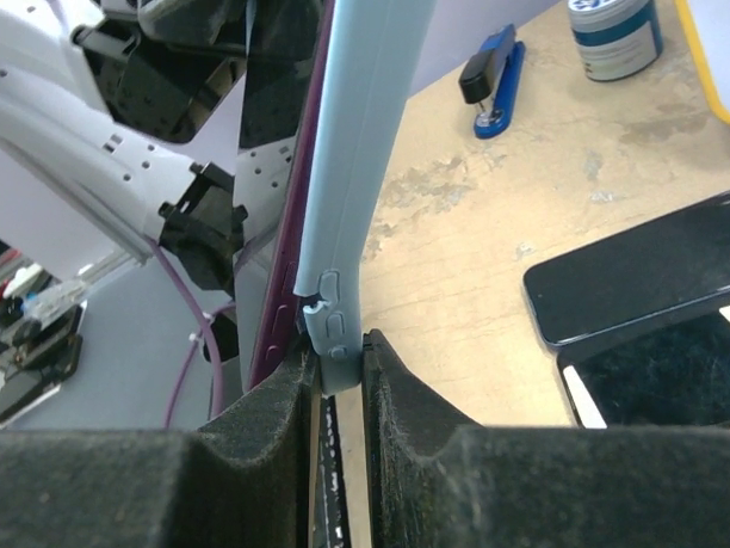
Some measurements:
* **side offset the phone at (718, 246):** Right: 22.1 cm.
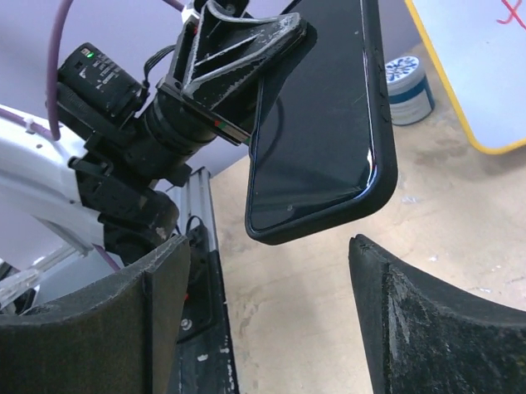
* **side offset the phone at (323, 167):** Right: 2.1 cm.
